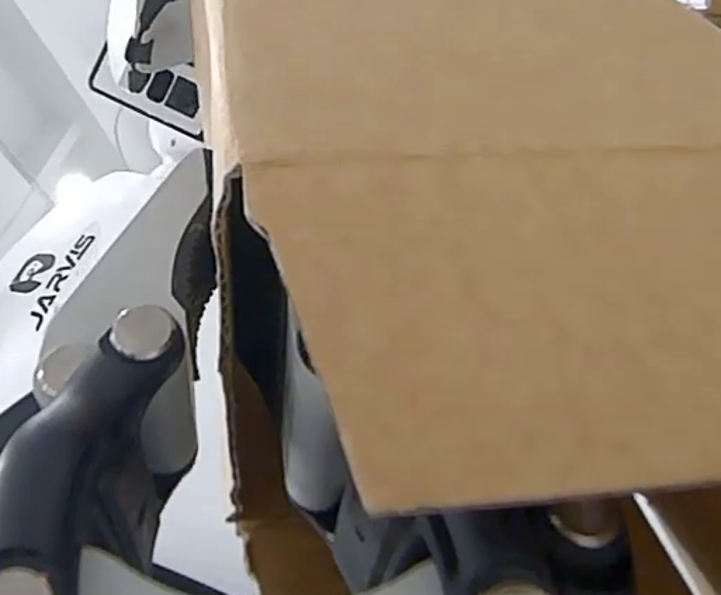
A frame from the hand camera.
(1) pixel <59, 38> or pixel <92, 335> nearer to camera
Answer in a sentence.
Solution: Pixel <92, 335> is closer.
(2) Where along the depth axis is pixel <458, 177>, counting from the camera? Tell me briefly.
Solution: Approximately 93 mm.
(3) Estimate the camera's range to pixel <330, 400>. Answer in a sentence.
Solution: It's roughly 74 mm from the lens.
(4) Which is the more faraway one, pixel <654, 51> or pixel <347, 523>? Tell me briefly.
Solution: Looks like pixel <654, 51>.
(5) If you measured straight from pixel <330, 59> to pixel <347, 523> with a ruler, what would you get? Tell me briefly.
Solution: Looks like 69 mm.
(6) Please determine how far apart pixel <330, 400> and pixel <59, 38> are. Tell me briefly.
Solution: 4688 mm or so.
